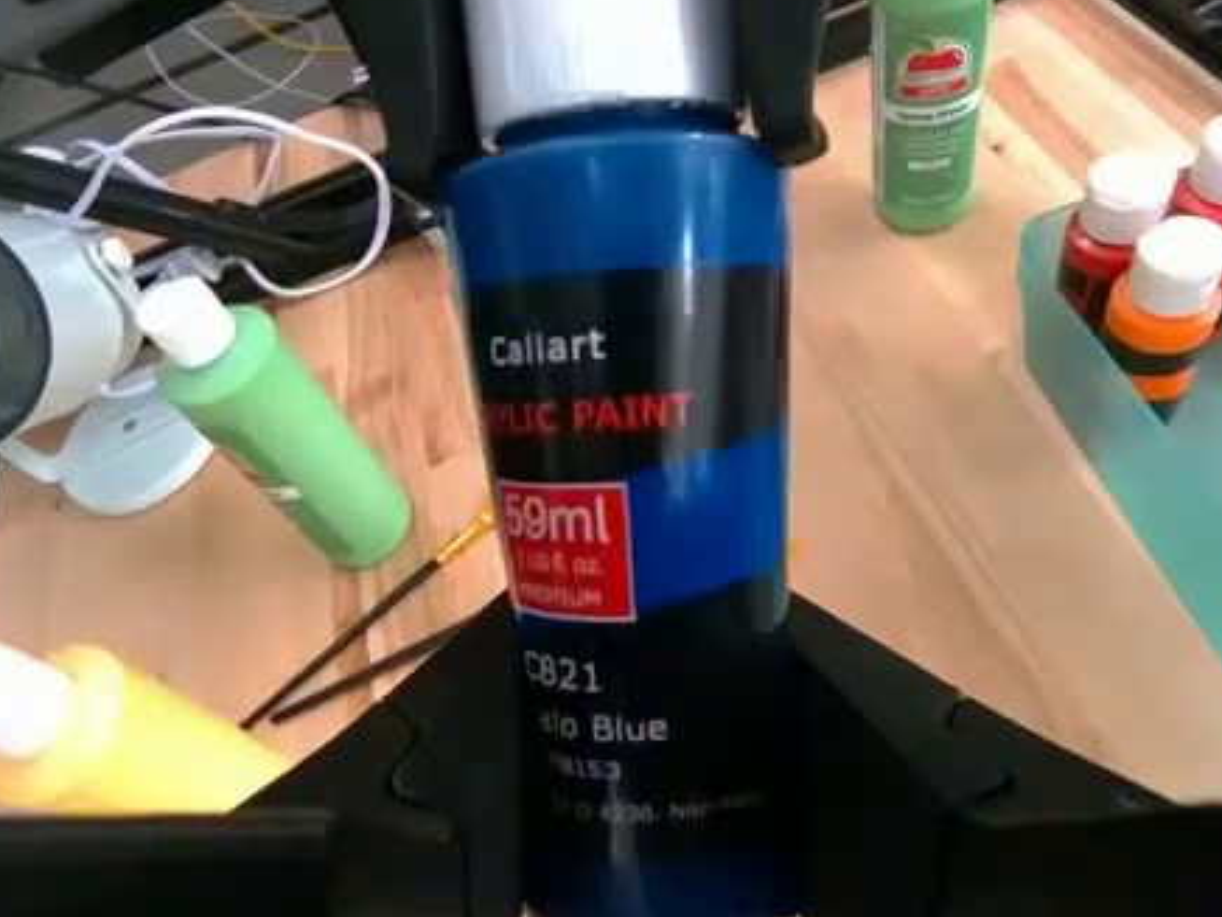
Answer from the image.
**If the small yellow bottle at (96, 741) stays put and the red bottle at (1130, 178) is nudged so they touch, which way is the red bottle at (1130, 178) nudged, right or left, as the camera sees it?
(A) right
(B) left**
B

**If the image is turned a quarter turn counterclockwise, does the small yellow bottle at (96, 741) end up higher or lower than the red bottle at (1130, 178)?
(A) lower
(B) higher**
A

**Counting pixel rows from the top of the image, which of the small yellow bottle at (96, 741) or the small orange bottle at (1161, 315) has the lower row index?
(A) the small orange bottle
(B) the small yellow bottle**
A

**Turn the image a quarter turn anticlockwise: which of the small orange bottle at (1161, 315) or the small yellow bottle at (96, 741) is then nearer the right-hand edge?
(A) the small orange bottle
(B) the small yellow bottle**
B

